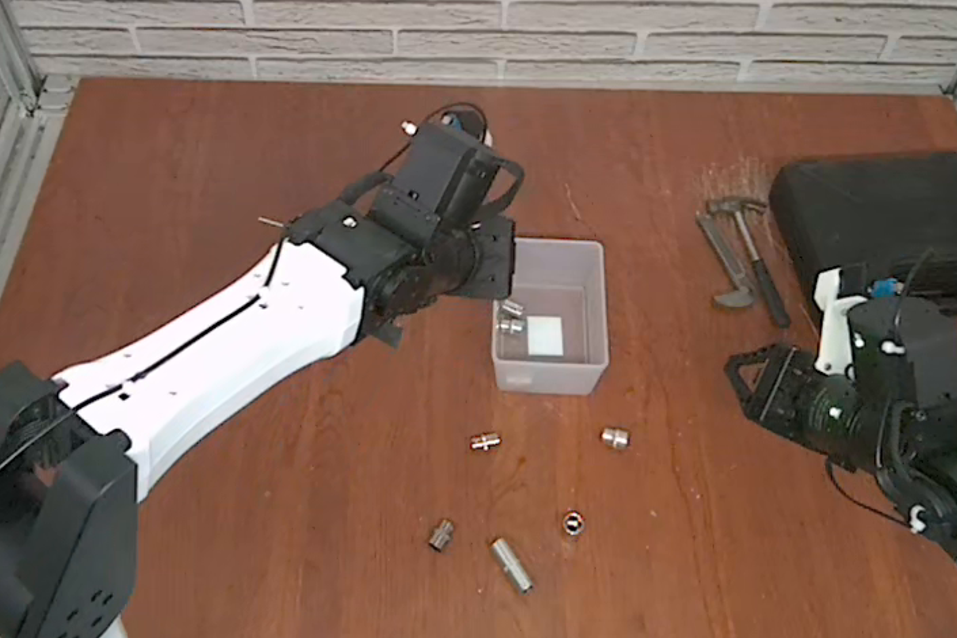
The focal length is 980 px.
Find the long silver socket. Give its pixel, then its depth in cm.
(505, 555), 86.0 cm
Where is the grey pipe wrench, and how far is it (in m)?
(736, 296), 1.039 m
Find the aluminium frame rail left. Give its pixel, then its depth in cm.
(42, 114), 123.2 cm
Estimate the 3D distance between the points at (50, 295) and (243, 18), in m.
0.392
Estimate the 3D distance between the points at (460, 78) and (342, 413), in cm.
48.7
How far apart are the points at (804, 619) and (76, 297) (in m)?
0.766
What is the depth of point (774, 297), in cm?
103.6
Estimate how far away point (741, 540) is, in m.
0.885
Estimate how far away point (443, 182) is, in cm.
65.1
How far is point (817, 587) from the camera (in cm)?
85.6
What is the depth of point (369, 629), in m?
0.830
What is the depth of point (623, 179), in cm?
114.9
